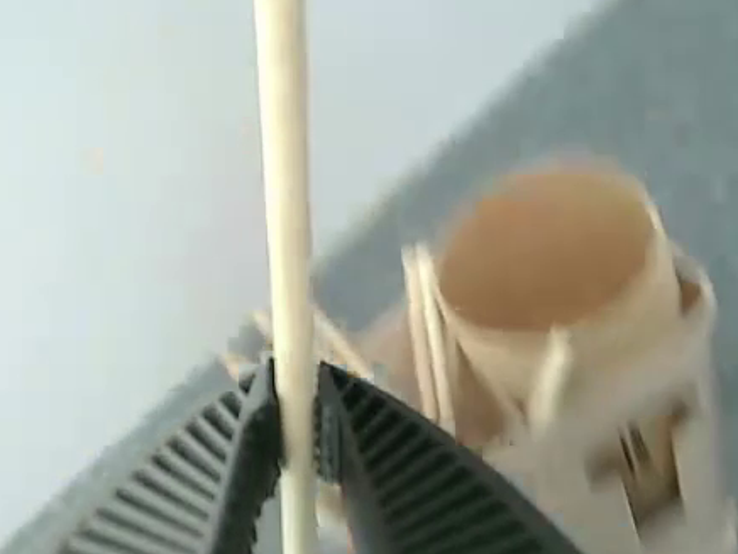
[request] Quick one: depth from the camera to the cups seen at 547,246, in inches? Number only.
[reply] 11.4
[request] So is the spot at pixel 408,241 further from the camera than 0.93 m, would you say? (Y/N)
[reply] N
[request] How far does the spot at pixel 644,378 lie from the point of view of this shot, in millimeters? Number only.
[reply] 241
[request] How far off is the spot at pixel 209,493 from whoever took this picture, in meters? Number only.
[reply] 0.094
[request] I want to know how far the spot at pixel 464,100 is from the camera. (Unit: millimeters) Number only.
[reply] 602
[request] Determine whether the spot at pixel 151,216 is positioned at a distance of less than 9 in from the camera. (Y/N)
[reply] N
